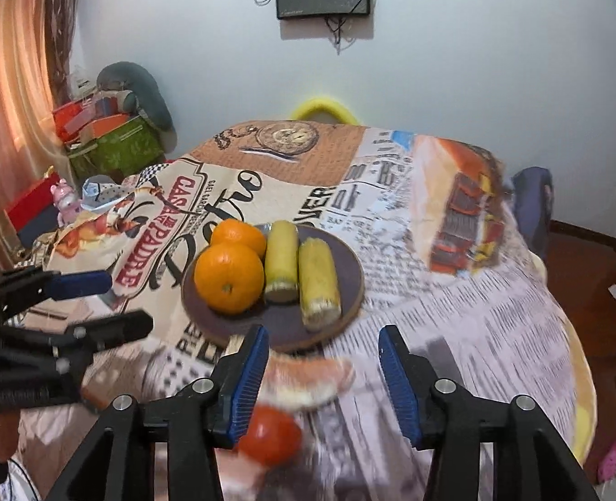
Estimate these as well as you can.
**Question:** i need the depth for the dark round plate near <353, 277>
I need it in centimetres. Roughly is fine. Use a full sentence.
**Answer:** The dark round plate near <353, 277> is at a depth of 29 centimetres.

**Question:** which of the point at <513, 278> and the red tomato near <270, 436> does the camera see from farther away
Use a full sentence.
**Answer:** Comparing the point at <513, 278> with the red tomato near <270, 436>, the object at greater depth is the point at <513, 278>.

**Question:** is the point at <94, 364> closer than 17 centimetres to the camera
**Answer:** no

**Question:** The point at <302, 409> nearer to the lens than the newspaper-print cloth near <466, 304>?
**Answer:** yes

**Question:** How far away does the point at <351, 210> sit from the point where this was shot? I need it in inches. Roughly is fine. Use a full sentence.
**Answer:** The estimated depth of the point at <351, 210> from the camera is 16 inches.

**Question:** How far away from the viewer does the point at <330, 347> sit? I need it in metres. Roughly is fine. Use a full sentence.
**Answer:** The depth of the point at <330, 347> is 0.24 metres.

